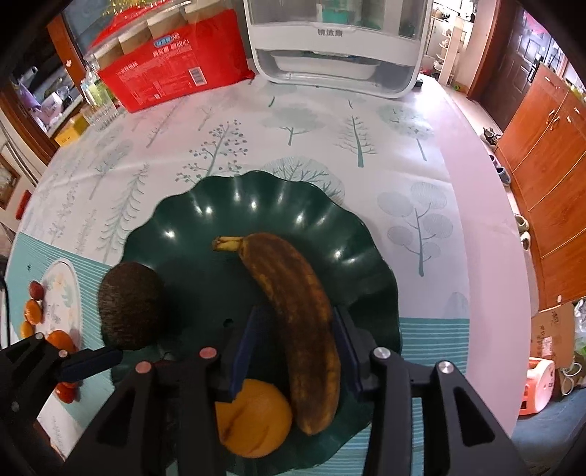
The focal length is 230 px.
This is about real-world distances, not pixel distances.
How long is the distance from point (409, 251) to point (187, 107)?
389 mm

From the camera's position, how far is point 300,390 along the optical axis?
0.365 ft

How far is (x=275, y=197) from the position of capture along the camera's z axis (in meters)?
0.18

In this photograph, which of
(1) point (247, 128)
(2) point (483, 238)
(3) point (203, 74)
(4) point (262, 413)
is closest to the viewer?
(4) point (262, 413)

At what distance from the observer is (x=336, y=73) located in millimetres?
255

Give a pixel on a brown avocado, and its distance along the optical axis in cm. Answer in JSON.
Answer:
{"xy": [128, 307], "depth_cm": 11.4}

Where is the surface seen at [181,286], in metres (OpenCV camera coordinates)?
(-0.092, 0.028, 0.165)

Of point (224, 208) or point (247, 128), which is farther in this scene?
point (247, 128)

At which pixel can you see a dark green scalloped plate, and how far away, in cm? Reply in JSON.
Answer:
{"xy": [205, 219], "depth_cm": 18.0}

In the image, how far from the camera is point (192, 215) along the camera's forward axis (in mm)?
179

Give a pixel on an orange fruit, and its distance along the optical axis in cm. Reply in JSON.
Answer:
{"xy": [253, 417], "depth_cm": 9.0}

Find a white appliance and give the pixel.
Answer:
(337, 48)

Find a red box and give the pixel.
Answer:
[175, 59]

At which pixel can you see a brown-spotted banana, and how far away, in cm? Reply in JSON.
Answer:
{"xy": [293, 293], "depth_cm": 13.0}

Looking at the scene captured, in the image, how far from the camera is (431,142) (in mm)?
225

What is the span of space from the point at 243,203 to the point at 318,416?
6.50 inches

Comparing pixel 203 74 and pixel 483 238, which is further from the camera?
pixel 203 74

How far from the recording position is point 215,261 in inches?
6.74

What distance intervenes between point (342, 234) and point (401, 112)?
24.0cm

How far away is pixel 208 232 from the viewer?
0.586 feet

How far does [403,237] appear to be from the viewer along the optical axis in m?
0.18

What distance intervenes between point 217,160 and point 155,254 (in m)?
0.12

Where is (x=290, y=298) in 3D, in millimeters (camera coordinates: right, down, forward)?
(-2, 27, 129)
